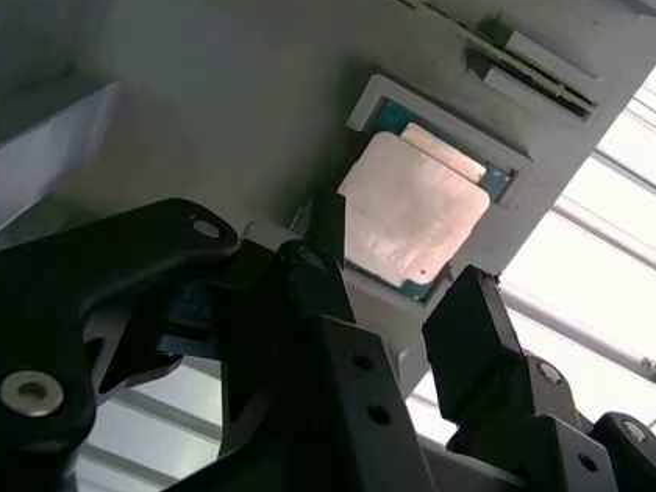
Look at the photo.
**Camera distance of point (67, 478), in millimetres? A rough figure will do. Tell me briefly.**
The depth is 67 millimetres.

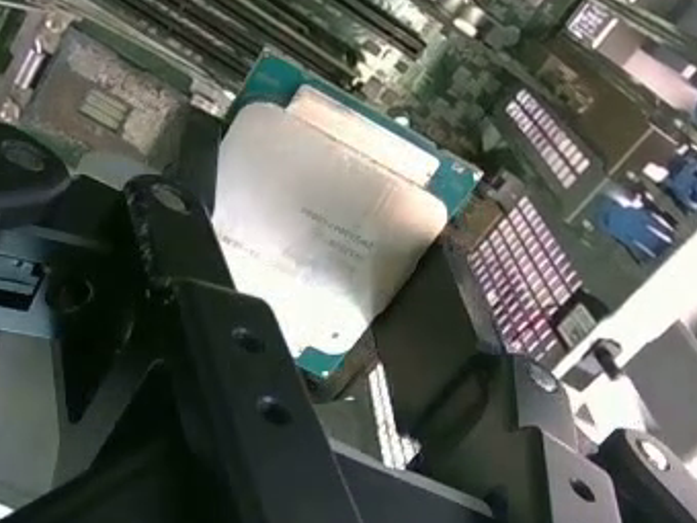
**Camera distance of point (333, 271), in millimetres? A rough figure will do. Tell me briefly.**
The depth is 150 millimetres.

